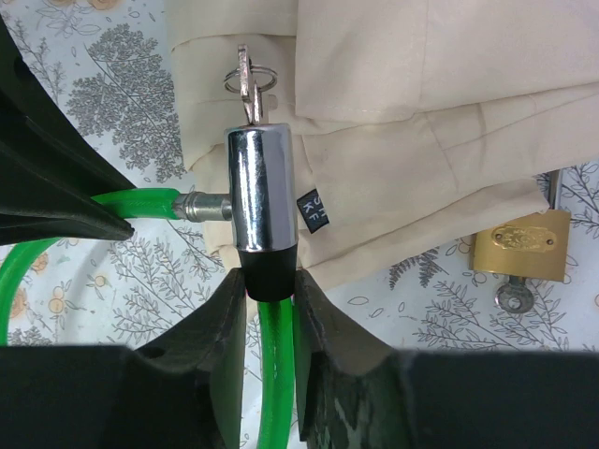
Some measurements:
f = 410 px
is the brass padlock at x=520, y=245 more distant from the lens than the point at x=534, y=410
yep
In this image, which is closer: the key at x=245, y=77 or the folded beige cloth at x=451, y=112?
the key
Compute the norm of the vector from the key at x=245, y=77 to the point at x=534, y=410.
12.4 centimetres
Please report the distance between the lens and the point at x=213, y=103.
21.8 centimetres
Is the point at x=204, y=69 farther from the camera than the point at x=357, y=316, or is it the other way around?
the point at x=357, y=316
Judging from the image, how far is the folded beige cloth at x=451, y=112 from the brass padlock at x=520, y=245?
8.3 centimetres
